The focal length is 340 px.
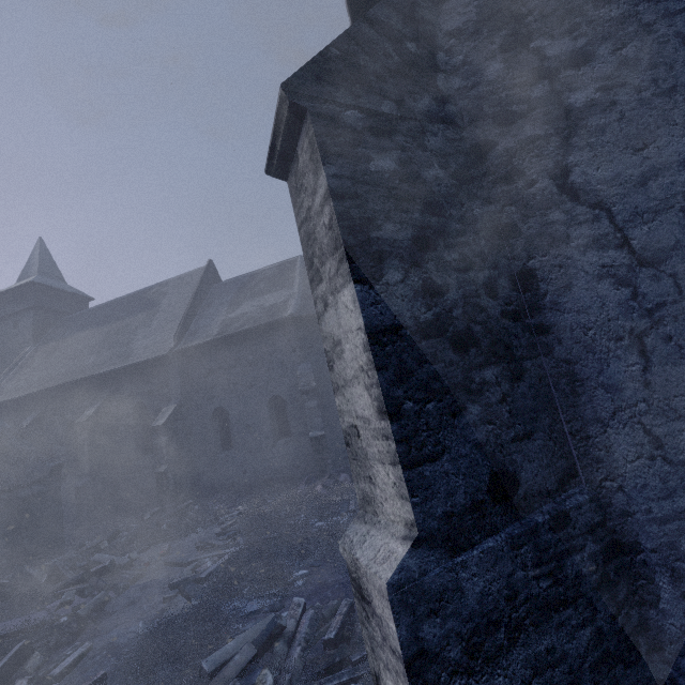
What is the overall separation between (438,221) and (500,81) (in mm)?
1252

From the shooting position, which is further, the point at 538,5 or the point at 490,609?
the point at 538,5

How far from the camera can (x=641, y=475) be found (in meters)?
1.93

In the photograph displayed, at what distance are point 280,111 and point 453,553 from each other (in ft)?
8.25

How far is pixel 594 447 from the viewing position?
200 cm

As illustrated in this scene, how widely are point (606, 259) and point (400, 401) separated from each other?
162cm

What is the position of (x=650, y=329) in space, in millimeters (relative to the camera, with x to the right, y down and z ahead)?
(1800, -78, 2004)

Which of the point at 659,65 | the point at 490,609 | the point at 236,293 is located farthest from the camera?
the point at 236,293

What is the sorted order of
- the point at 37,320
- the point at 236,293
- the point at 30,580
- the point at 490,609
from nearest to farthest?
the point at 490,609 → the point at 30,580 → the point at 236,293 → the point at 37,320

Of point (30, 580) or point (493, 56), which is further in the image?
point (30, 580)

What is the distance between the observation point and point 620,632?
5.86 ft

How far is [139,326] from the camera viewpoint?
19078 millimetres

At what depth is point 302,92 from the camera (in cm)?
193

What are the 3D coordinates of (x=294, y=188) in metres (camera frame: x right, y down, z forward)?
(-0.33, -1.07, 2.38)

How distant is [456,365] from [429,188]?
1123 millimetres

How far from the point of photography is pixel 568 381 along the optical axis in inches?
81.7

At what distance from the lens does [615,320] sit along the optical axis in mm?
2053

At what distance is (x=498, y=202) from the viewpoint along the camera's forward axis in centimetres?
231

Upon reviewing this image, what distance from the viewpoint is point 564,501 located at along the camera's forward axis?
6.27 feet

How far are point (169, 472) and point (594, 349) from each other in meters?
15.9

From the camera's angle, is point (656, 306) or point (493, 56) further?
point (493, 56)

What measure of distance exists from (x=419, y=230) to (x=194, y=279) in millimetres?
21175

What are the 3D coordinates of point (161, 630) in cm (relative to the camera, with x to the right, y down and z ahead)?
(-280, 444, 528)
